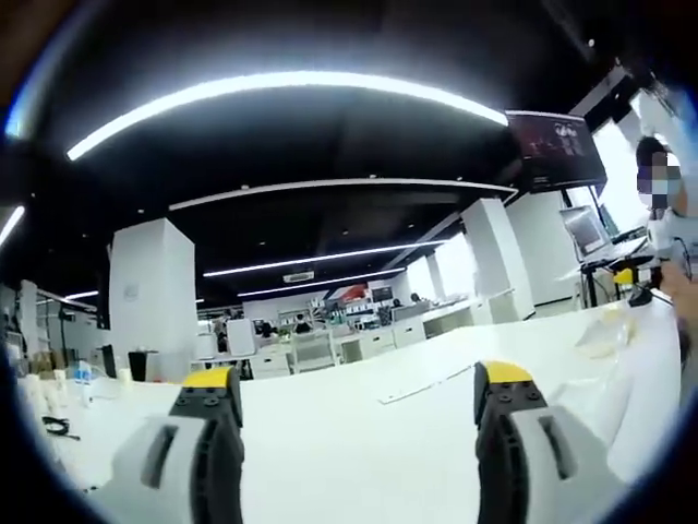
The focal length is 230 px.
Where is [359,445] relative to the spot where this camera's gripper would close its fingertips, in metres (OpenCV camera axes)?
(0.011, 0.251, 0.163)

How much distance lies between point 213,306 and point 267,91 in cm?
487.6

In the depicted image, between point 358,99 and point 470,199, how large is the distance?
10.717ft

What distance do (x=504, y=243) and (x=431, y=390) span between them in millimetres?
4211

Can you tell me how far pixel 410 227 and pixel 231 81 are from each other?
4312 mm

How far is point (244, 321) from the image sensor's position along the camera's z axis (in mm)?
2225

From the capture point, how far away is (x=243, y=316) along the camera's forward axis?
15.263 feet

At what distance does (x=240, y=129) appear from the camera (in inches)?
68.70

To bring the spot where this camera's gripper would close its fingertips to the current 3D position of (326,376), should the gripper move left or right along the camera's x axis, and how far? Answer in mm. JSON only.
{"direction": "left", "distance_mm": 113}

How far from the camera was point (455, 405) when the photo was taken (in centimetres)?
34.6

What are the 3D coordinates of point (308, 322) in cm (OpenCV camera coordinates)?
(-96.1, 127.6, 463.0)

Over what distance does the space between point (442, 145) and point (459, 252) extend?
308.1 cm

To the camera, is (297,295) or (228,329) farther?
(297,295)

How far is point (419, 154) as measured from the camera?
8.927ft

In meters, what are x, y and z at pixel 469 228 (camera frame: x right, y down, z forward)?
(2.409, -0.680, 4.352)

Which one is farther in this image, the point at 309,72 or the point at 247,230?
the point at 247,230

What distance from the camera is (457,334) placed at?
1.056m

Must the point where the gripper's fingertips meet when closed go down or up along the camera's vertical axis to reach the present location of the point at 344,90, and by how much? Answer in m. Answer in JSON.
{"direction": "up", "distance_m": 1.589}

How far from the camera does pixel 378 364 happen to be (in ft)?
3.004

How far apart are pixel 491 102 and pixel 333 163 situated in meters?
2.110

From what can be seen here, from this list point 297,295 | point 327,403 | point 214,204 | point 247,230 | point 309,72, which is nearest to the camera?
point 327,403

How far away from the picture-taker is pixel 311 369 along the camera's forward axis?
2.186 m

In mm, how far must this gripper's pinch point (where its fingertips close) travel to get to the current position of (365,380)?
676

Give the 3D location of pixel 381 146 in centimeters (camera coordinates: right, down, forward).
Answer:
(32.1, -135.5, 248.2)

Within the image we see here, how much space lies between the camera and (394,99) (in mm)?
1849

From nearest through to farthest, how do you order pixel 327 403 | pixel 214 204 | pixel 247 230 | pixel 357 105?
pixel 327 403 → pixel 357 105 → pixel 214 204 → pixel 247 230
